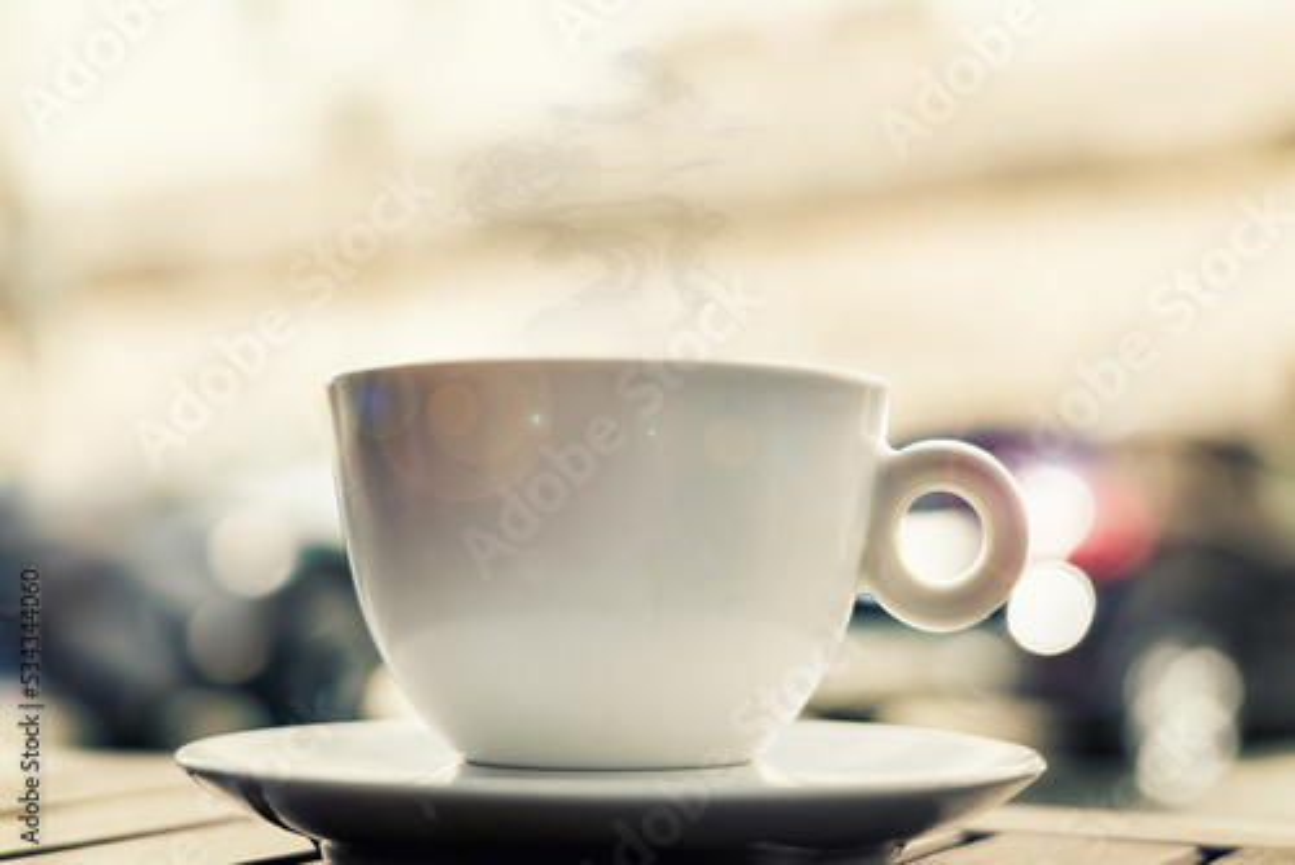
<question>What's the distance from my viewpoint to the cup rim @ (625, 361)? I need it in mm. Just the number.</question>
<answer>336</answer>
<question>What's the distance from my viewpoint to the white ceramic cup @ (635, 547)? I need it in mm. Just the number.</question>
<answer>341</answer>
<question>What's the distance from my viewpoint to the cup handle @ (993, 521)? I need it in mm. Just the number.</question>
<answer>375</answer>
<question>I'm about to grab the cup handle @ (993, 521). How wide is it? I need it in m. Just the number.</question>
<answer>0.027</answer>
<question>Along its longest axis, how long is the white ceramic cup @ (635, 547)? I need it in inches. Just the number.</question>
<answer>4.2</answer>
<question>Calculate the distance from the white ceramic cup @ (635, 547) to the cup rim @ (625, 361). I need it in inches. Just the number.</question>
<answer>1.1</answer>
